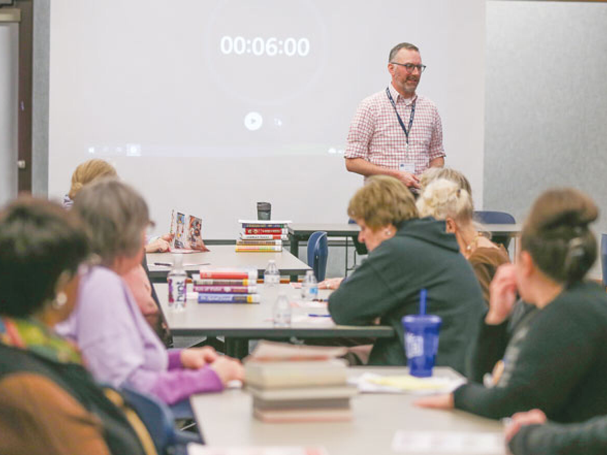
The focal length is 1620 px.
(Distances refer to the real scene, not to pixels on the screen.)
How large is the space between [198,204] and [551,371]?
11271 millimetres

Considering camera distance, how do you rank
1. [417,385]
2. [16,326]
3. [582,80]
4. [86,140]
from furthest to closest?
[582,80], [86,140], [417,385], [16,326]

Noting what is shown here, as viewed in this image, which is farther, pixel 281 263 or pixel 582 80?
pixel 582 80

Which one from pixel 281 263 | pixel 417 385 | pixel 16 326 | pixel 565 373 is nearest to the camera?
pixel 16 326

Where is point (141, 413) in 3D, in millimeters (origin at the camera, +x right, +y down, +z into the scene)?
(-340, 392, 3406)

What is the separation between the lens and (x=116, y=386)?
11.8ft

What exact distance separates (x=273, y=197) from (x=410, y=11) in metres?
2.09

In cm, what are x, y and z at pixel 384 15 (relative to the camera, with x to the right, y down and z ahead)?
(73, -191, 1461)

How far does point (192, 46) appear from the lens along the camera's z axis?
561 inches

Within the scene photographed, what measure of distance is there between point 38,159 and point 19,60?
0.91m

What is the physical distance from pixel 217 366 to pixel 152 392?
25cm

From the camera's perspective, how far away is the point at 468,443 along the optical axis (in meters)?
3.18

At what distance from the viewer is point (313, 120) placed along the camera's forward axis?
1463 cm

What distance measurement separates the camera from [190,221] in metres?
10.3

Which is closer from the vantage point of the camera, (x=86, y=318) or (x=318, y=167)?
(x=86, y=318)

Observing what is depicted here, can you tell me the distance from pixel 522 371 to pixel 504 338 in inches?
48.2

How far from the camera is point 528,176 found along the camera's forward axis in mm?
17845

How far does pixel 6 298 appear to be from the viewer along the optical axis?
2791 mm

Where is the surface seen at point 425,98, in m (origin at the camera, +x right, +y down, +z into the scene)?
(0.92, -0.97, 12.19)

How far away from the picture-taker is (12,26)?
14616mm

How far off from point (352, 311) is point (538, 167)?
12555 mm

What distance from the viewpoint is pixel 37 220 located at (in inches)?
111

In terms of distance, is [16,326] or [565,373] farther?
[565,373]
